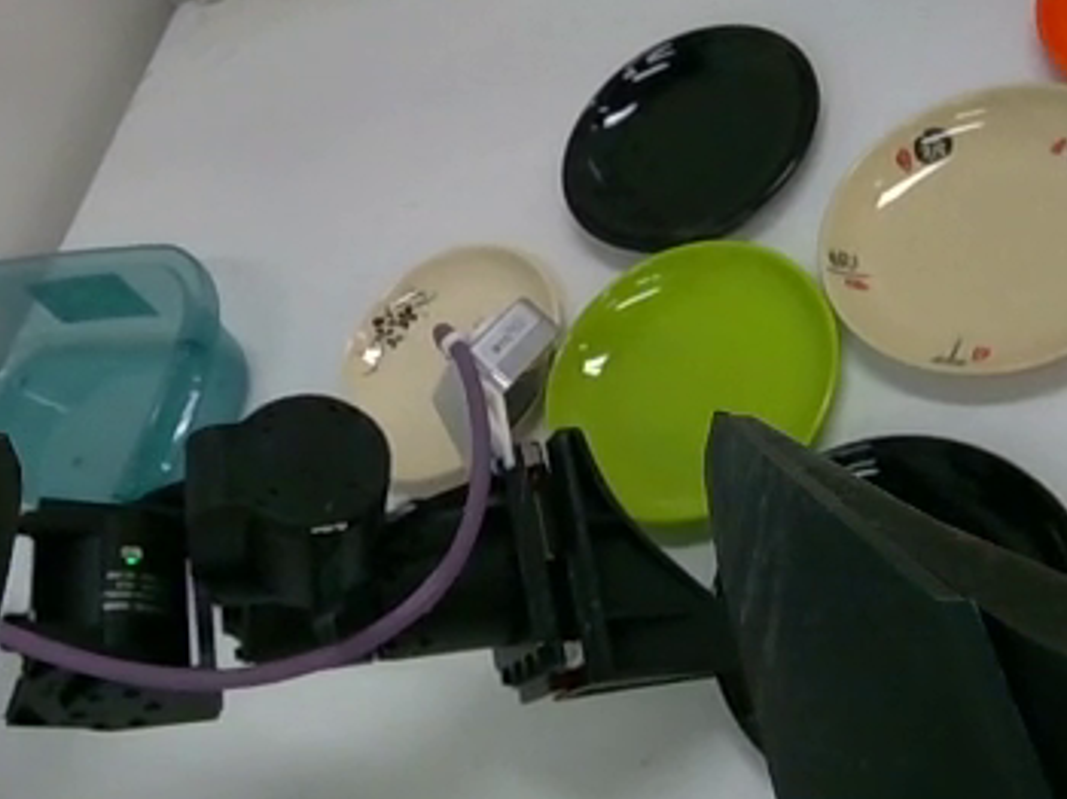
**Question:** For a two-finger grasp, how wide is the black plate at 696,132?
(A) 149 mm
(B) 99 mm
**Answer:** (A) 149 mm

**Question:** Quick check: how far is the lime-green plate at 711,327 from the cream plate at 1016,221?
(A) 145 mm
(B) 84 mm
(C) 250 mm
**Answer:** (A) 145 mm

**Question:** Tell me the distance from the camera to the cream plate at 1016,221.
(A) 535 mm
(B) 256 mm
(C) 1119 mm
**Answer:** (A) 535 mm

